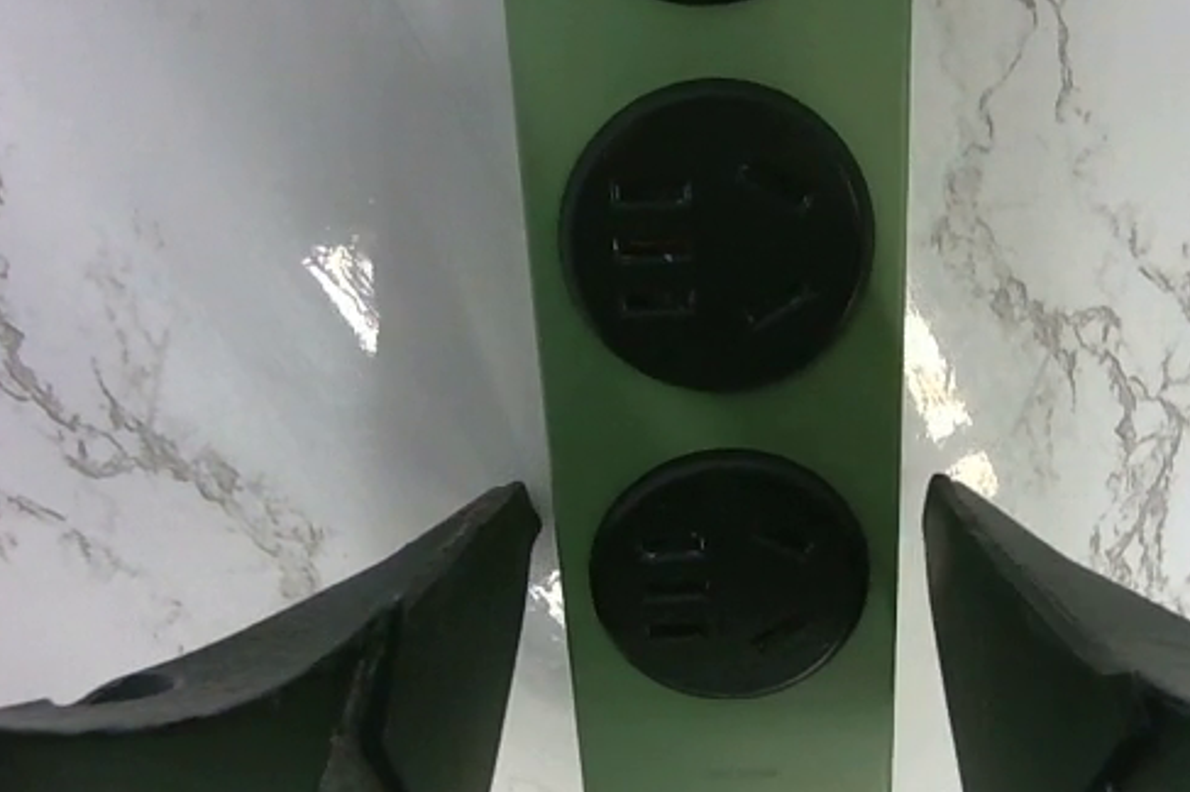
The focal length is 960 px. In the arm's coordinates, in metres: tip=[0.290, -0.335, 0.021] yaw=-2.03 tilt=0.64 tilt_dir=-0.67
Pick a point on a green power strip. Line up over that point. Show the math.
Green power strip: at (690, 776)
Going straight down, the gripper lands at: (724, 509)
Error right in the picture ≈ -0.008 m
Error up in the picture ≈ -0.033 m
Picture right, in the arm's axes = (cos(yaw), sin(yaw)) = (cos(-2.03), sin(-2.03)) = (-0.443, -0.896)
Picture up, in the arm's axes = (-sin(yaw), cos(yaw)) = (0.896, -0.443)
Move = error right × picture right + error up × picture up = -0.008 × (-0.443, -0.896) + (-0.033) × (0.896, -0.443) = (-0.026, 0.022) m
New position = tip + move = (0.290, -0.335) + (-0.026, 0.022) = (0.264, -0.313) m
Distance to move = √((-0.026)² + 0.022²) = 0.034 m
Lined up to begin with (within 0.02 m)? 0.034 ≥ 0.02, so no
